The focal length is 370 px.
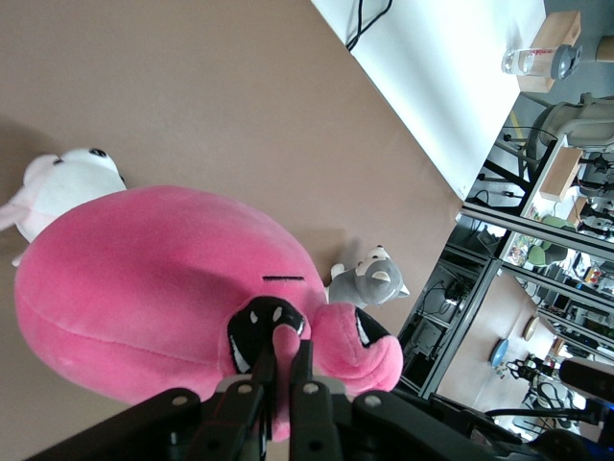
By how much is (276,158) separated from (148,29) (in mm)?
293

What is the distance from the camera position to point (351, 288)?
0.873 meters

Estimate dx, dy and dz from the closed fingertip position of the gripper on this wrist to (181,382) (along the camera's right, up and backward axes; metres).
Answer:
(-0.047, -0.004, 0.000)

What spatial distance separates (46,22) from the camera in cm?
42.8

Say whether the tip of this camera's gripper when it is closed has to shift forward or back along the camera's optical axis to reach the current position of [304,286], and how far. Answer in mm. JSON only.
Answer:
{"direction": "forward", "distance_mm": 36}

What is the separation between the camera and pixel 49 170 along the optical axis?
14.37 inches

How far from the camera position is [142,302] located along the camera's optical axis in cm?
16.7

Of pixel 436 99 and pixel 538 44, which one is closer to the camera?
pixel 436 99

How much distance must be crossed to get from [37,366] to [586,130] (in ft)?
8.001

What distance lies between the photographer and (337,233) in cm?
89.5

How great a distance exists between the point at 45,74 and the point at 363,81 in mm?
568

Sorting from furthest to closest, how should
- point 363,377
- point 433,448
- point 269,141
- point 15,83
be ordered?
point 269,141 → point 15,83 → point 363,377 → point 433,448

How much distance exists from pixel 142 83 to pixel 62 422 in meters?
0.535

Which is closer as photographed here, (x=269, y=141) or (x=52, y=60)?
(x=52, y=60)

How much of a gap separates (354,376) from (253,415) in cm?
8.8

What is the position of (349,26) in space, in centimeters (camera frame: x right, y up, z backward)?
(7.7, 40.5, -72.0)

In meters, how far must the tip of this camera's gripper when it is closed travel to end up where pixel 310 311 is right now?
0.044

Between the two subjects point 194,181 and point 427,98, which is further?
point 427,98

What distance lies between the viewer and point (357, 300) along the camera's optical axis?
0.874 meters

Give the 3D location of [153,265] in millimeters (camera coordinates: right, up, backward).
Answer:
(-73, -14, -174)

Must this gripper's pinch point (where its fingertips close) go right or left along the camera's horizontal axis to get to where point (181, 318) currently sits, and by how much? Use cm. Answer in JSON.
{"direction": "left", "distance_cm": 4.8}

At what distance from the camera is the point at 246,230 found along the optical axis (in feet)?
0.644

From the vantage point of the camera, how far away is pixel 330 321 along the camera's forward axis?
7.83 inches

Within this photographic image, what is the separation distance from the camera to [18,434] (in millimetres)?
549

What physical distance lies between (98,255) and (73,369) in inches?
1.99

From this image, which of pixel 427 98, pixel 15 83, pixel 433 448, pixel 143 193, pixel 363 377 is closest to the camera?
pixel 433 448

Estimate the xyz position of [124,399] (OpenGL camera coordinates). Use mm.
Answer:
(-86, -76, -170)
